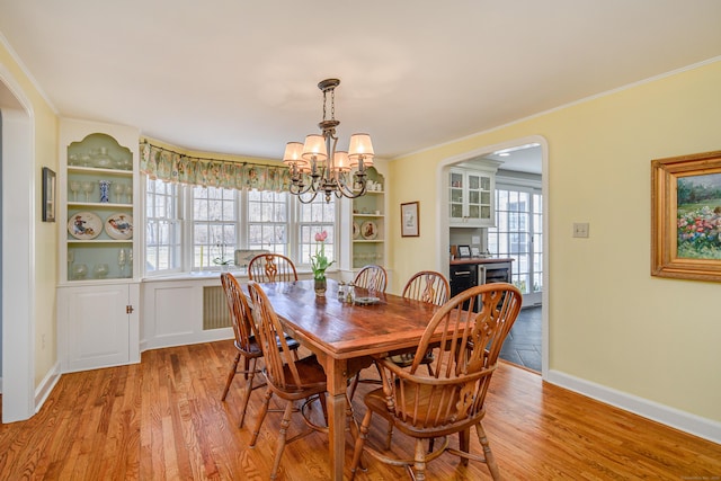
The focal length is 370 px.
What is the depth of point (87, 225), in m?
3.545
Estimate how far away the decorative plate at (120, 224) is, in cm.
368.2
